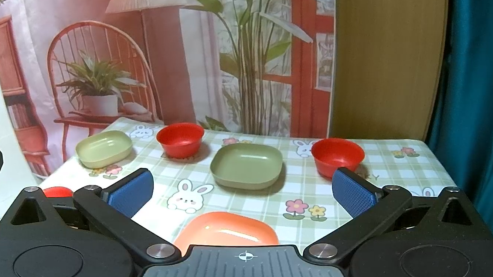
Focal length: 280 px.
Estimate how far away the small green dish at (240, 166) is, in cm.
60.0
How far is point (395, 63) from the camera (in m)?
0.666
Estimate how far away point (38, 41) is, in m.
0.740
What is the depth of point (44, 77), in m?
0.804
